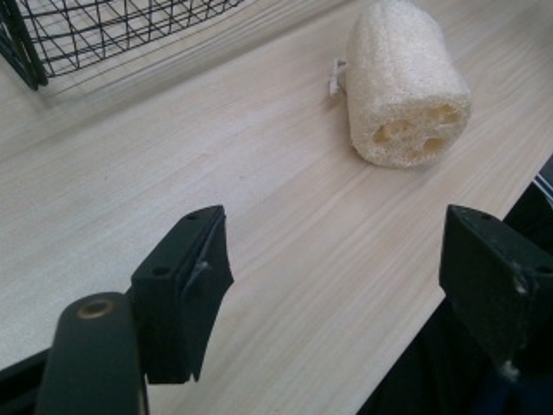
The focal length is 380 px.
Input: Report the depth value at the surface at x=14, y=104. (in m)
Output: That's 0.182 m.
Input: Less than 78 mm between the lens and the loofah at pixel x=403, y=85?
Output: No.
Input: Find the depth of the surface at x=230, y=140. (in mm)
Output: Estimated at 208 mm.
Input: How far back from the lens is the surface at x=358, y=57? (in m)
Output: About 0.207 m from the camera.
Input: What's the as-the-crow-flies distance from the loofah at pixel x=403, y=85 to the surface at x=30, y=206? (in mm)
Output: Close to 179 mm.
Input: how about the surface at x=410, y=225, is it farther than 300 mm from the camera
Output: No.
